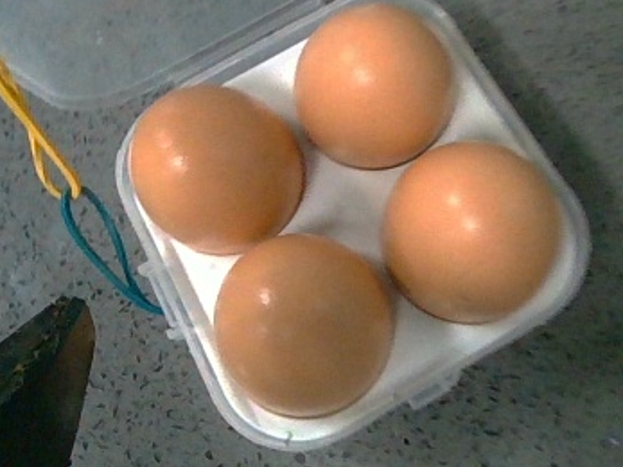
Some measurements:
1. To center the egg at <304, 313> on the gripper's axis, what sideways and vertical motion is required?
Left 10 mm, down 32 mm
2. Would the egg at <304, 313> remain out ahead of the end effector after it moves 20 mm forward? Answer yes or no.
Yes
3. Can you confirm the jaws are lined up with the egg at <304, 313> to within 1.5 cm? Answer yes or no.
No
